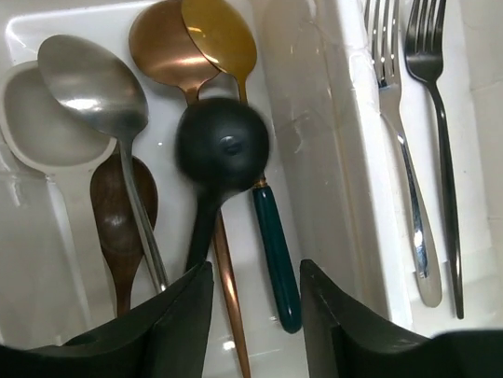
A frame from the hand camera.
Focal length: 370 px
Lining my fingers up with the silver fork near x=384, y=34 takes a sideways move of seventy-three millimetres to the right.
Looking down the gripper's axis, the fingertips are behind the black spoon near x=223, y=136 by fifty-four millimetres.
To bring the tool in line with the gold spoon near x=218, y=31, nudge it left.
